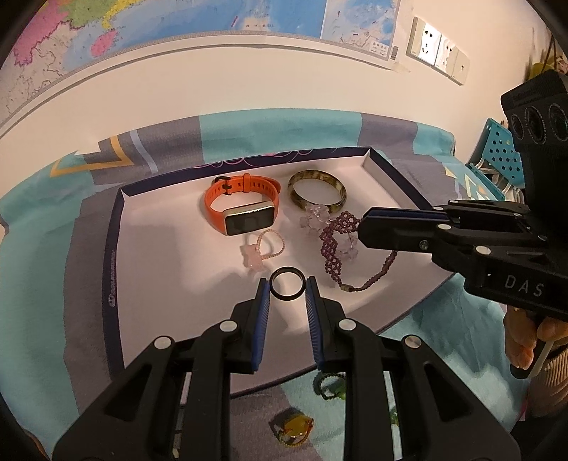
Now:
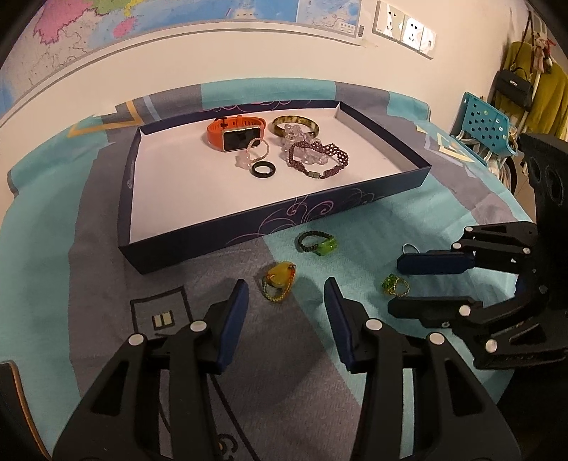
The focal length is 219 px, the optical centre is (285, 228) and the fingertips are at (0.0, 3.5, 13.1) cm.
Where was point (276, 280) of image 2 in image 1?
[292, 434]
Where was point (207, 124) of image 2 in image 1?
[205, 187]
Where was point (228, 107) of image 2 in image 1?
[232, 161]
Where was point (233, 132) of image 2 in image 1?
[239, 215]
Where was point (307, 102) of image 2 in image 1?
[332, 151]
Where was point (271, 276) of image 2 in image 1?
[287, 430]
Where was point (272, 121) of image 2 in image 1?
[288, 183]
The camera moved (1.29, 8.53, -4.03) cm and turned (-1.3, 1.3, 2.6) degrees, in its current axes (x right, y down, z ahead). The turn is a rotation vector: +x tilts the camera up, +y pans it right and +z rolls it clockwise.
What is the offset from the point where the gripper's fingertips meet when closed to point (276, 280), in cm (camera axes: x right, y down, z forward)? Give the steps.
In image 1: (292, 434)
Lens distortion: too large to triangulate
Depth ≈ 12.7 cm
Right of the camera = (x − centre x) × depth ÷ focal length = (276 − 285) × 12.7 ÷ 219 = -0.5 cm
Down from the camera = (y − centre y) × depth ÷ focal length = (280 − 228) × 12.7 ÷ 219 = 3.0 cm
Offset = (right, down, depth) − fingertips = (-0.5, 3.0, 12.7) − (0.0, 3.5, 13.1) = (-0.5, -0.5, -0.4) cm
Between the fingers? yes
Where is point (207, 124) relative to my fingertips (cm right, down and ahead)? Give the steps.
In image 1: (205, 187)
Lens distortion: too large to triangulate
Depth ≈ 23.7 cm
Right of the camera ≈ -9.7 cm
Down from the camera ≈ -12.9 cm
Offset = (right, down, depth) − fingertips = (-9.7, -12.9, 23.7) − (0.0, 3.5, 13.1) = (-9.7, -16.4, 10.6) cm
Between the fingers? no
